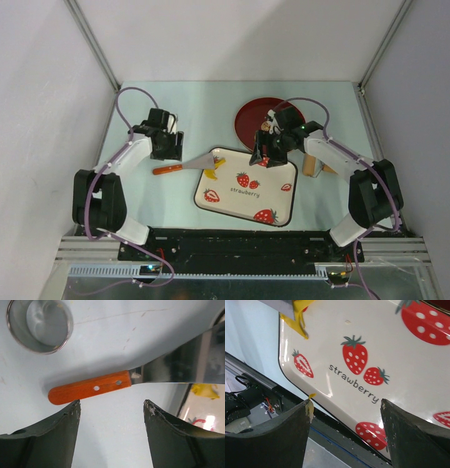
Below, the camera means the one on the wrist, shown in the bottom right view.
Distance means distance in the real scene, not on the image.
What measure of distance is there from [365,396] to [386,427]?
14.4cm

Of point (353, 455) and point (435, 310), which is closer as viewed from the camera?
point (435, 310)

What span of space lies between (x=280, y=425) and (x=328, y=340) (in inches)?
7.84

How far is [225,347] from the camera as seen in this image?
543 millimetres

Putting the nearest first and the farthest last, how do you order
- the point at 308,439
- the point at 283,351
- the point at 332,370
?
the point at 332,370 → the point at 283,351 → the point at 308,439

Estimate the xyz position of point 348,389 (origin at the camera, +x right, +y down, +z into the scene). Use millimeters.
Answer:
(21, 10, 285)

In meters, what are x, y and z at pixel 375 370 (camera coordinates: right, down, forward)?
(0.059, -0.020, 0.232)

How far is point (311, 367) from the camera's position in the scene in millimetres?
317

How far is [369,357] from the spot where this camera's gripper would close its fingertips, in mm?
105

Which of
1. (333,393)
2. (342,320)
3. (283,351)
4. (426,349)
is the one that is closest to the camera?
(426,349)

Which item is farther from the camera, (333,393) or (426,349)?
(333,393)

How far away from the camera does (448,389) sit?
0.592ft

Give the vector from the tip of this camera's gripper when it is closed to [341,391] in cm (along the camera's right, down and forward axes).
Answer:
(0.0, -0.4, 15.1)

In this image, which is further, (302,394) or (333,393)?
(302,394)

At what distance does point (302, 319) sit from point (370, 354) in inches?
5.36

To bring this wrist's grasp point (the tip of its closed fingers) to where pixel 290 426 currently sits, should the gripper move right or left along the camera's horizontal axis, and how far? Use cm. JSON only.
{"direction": "left", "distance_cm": 3.7}

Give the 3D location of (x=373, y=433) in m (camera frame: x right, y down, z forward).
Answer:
(0.074, 0.101, 0.303)

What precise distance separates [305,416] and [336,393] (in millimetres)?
190

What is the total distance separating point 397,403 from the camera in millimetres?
236

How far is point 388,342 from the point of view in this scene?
0.199 meters

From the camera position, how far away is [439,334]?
160 millimetres

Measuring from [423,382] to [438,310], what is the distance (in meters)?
0.090

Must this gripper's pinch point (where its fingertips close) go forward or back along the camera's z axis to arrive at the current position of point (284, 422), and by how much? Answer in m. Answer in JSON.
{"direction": "back", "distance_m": 0.060}

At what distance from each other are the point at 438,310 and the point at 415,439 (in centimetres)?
12.7

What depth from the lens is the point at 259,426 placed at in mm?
87

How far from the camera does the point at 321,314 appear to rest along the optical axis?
240mm

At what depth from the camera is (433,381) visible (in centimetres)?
18.7
